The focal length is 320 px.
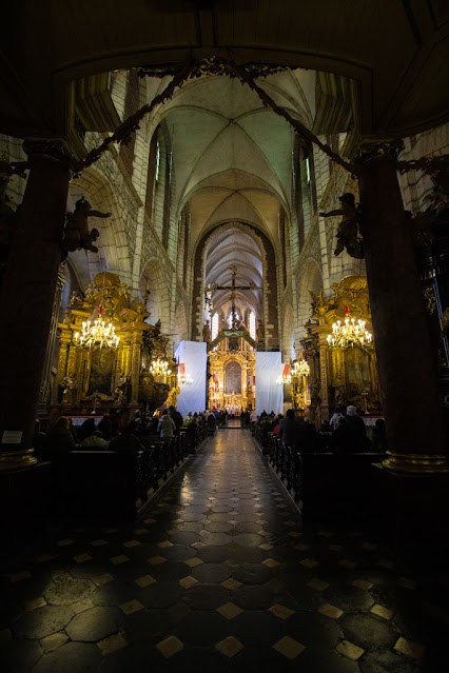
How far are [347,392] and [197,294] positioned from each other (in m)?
16.0

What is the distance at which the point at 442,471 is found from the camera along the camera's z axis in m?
2.65

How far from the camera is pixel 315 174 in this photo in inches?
493

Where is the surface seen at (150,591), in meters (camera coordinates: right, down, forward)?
(-0.53, 1.83, 2.29)

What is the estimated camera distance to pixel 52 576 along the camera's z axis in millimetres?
2463

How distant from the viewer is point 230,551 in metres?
2.99

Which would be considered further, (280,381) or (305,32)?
(280,381)

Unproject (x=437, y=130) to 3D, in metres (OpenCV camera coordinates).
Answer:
(3.50, -3.39, 5.24)

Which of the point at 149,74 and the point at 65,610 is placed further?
the point at 149,74

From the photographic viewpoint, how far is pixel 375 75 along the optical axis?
3.50 metres

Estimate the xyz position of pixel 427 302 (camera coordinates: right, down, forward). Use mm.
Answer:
(2337, -389, 3680)

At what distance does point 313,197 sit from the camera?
1347 cm

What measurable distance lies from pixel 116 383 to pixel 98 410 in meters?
0.93

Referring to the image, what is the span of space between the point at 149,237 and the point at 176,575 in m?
12.1

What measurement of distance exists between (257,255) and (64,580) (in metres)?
29.1

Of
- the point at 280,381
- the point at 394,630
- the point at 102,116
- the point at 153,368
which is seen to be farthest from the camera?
the point at 280,381

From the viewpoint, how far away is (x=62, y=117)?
3.66 meters

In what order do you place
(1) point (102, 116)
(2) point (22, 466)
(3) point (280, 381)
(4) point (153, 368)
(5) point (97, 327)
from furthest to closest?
(3) point (280, 381), (4) point (153, 368), (5) point (97, 327), (1) point (102, 116), (2) point (22, 466)

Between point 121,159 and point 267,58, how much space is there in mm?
7969

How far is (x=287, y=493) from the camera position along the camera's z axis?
5.05 metres

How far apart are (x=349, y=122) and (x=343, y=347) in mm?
5688

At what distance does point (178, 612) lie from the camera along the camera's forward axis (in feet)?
6.69

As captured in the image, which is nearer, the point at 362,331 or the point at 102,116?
the point at 102,116
